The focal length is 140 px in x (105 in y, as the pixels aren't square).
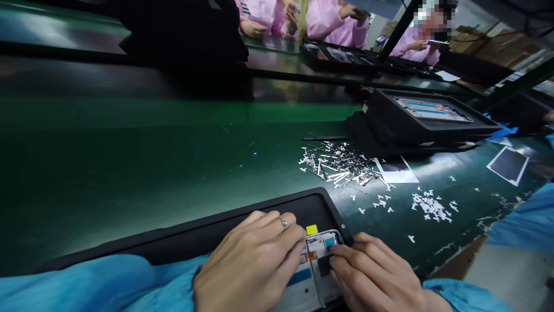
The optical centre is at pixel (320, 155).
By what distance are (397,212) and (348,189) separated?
9.4 centimetres

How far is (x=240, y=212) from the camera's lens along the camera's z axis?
16.3 cm

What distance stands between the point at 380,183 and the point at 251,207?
21.9 cm

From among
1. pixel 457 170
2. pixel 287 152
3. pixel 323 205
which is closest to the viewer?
pixel 323 205

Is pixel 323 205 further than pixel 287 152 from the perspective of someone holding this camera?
No

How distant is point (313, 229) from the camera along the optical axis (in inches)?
6.68

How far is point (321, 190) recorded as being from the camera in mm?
198

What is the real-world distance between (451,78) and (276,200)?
175.9 centimetres

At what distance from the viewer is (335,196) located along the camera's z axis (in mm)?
217

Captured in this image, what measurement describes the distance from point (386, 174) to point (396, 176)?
24 millimetres

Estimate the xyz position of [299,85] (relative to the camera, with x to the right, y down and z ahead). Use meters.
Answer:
(-0.208, -0.920, 1.346)

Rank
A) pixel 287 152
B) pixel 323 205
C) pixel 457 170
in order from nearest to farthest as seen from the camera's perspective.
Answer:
pixel 323 205 → pixel 287 152 → pixel 457 170

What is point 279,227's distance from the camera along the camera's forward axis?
11.9 centimetres

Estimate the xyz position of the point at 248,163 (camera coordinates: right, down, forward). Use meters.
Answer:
(-0.117, 0.018, 0.222)

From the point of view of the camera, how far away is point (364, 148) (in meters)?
0.306

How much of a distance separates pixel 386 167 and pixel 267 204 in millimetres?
243

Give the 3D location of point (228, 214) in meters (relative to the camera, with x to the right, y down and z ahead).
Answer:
(-0.106, 0.091, 0.157)

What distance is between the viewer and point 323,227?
17.5cm

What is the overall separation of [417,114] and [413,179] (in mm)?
172

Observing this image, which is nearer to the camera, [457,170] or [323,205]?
[323,205]

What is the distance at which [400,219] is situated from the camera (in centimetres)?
21.8

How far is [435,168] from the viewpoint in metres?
0.332
